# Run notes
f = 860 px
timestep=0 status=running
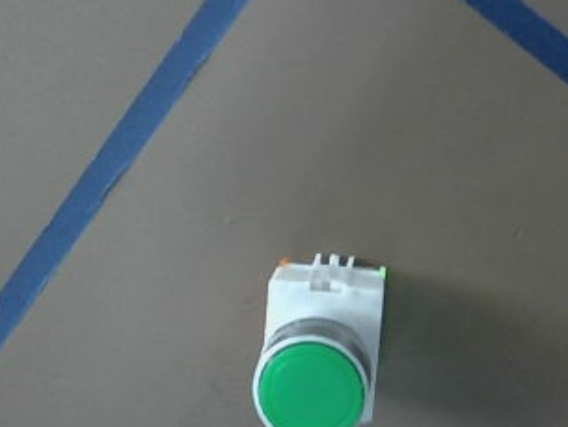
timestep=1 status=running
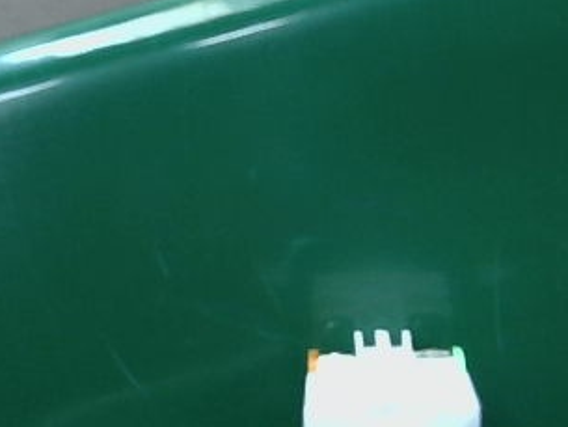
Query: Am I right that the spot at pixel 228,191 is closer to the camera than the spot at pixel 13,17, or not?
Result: yes
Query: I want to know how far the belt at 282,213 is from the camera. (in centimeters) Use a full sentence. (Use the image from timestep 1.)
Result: The camera is separated from the belt at 282,213 by 17.1 centimeters.
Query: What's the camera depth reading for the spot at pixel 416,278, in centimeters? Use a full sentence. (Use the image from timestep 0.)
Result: From where the picture was taken, the spot at pixel 416,278 is about 25.2 centimeters away.
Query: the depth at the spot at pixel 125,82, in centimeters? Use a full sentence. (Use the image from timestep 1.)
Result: Seen from the camera, the spot at pixel 125,82 lies at a depth of 16.7 centimeters.
